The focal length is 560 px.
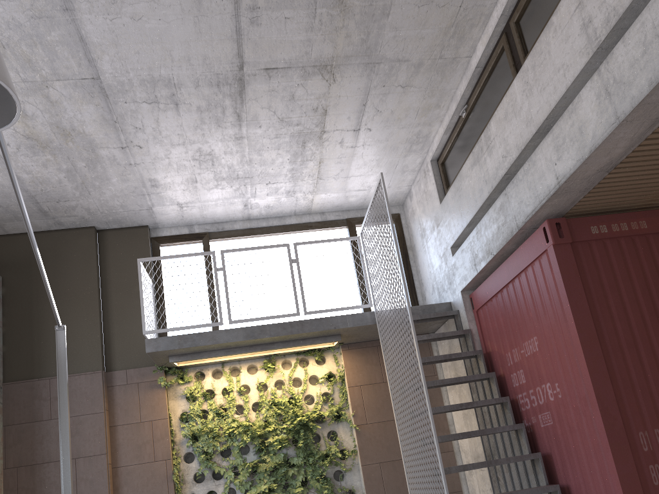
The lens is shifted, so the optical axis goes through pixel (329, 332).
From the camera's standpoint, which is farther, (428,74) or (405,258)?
(405,258)

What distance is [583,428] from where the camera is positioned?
464 centimetres

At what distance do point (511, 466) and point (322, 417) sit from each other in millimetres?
2469

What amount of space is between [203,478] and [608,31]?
20.4ft

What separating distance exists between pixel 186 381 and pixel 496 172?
4379 millimetres

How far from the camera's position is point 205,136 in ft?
19.9

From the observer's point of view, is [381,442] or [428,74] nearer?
[428,74]

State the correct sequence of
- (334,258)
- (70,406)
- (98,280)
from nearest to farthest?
(70,406) → (98,280) → (334,258)

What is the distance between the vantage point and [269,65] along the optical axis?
5.21m

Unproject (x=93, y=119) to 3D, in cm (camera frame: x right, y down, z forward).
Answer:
(-231, -208, 553)

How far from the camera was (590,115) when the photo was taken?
3.87 m

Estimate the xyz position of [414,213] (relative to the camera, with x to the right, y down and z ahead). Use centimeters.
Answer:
(119, -166, 791)

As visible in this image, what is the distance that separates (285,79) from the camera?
542 centimetres

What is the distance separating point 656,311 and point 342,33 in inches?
141

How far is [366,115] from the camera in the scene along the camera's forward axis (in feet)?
20.2

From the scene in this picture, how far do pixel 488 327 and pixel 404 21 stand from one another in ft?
10.4

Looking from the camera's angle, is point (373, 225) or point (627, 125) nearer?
point (627, 125)

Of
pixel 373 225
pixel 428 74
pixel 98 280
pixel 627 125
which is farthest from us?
pixel 98 280

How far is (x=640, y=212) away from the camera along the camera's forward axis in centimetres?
490

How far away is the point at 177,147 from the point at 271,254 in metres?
2.18

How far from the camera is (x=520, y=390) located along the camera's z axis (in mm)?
5659

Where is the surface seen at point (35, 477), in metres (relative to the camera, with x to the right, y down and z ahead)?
(-3.43, 1.70, 6.57)

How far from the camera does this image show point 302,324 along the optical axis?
21.8 feet
